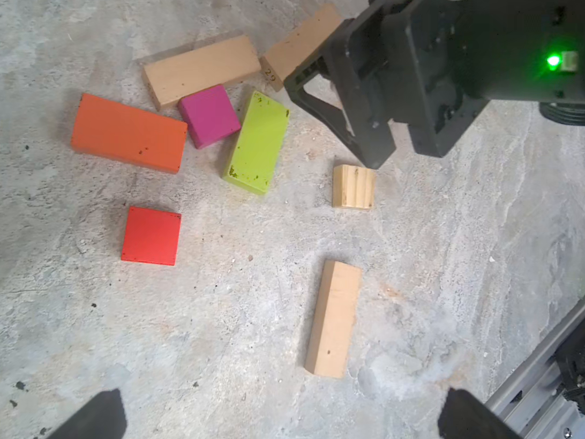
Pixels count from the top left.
**Which is closer to where the photo was taken from, the small tan block at (342, 276) or the red cube at (149, 243)?**
The red cube.

**Measured side to side, is the small tan block at (342, 276) larger than 1 centimeter? Return a boolean.**
True

**How long do you think the lime-green brick is?**
6.3 centimeters.

**How wide is the magenta cube at (206, 109) from the gripper's point of view?**
3.1 centimeters.

**Determine whether the lime-green brick is wider than 7.5 centimeters. Return a boolean.**
False

**How far is the small tan block at (342, 276) to the red cube at (149, 243)?**
13.5 centimeters.

**From this vantage point, how far off is the lime-green brick?**
24.7 centimeters.

